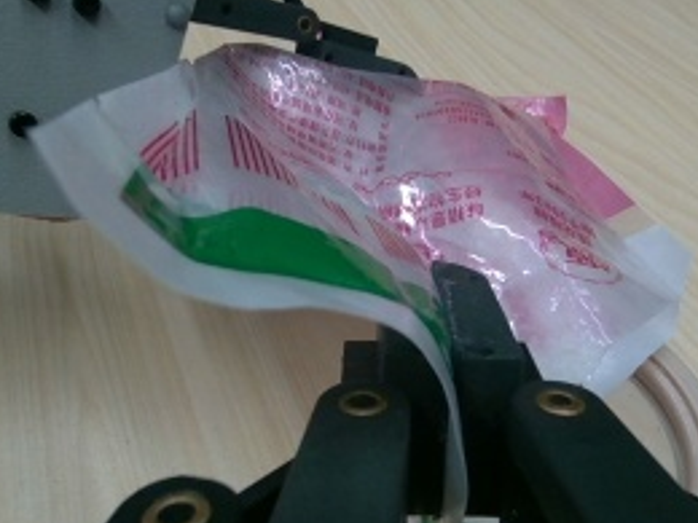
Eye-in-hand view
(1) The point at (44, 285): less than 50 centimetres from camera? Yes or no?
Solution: yes
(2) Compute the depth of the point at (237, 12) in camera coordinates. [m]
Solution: about 0.168 metres
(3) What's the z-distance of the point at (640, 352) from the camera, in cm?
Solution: about 12.2 centimetres
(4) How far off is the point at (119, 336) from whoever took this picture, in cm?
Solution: about 26.1 centimetres
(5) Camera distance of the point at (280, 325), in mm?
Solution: about 259 millimetres
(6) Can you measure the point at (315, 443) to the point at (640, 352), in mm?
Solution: about 87 millimetres
